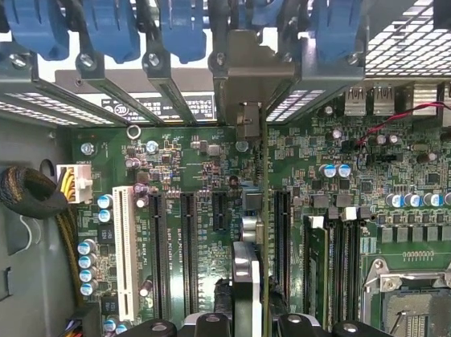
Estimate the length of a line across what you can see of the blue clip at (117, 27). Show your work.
Actual span ≈ 1.2 cm
Edges: (89, 34), (135, 24)
Span in pixels = √((135 - 89)² + (34 - 24)²) = 47 px
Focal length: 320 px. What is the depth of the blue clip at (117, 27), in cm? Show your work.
Depth = focal length × actual span / span in pixels = 320 × 1.2 / 47 = 8.2 cm
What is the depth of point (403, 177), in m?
0.212
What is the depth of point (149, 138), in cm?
20.5
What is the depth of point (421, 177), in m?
0.212
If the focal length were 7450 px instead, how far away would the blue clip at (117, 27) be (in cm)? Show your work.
Depth = focal length × actual span / span in pixels = 7450 × 1.2 / 47 = 190.2 cm
